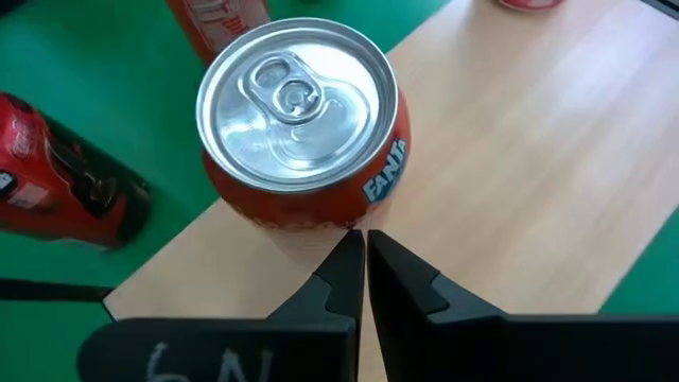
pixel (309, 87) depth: 100 mm
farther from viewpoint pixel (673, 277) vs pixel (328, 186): Pixel (673, 277)
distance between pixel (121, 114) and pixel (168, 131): 48 mm
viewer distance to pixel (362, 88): 101 mm
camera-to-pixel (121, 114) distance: 291 mm
